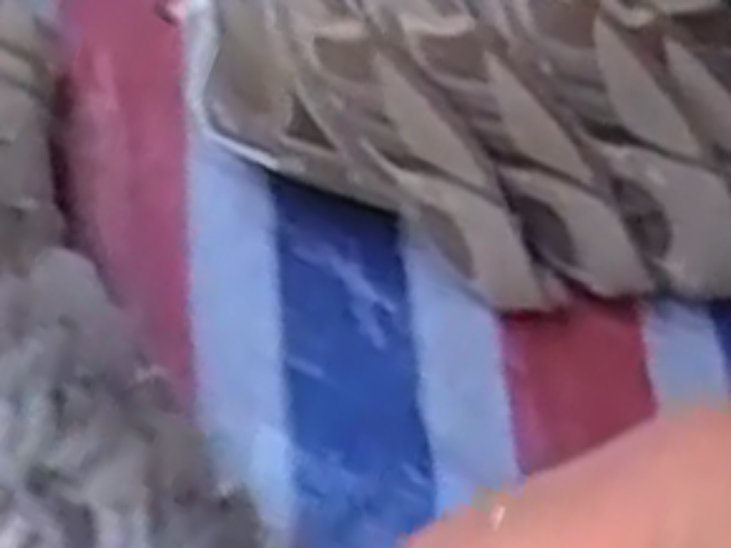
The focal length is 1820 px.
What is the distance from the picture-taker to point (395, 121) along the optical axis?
961mm

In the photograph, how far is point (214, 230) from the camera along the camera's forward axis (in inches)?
40.85

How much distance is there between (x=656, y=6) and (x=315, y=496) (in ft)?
1.02

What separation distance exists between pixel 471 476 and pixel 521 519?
0.67 meters

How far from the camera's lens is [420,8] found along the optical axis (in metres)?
0.93

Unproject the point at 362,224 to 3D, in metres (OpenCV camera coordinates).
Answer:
(-0.001, -0.028, 1.030)

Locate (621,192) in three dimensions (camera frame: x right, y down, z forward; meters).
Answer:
(0.137, -0.044, 0.978)

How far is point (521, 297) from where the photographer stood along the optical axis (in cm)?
99.5

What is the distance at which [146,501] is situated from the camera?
31.78 inches

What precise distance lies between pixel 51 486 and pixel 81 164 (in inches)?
13.27

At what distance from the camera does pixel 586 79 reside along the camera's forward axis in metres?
0.97

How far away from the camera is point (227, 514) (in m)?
0.80

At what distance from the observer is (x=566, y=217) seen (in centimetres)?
98.2

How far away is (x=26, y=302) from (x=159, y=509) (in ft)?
0.44

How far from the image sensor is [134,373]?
90.3cm

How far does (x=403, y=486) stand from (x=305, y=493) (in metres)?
0.05

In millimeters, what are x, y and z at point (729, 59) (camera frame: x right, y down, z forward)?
(195, -115, 976)

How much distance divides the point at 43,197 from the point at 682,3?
0.35m
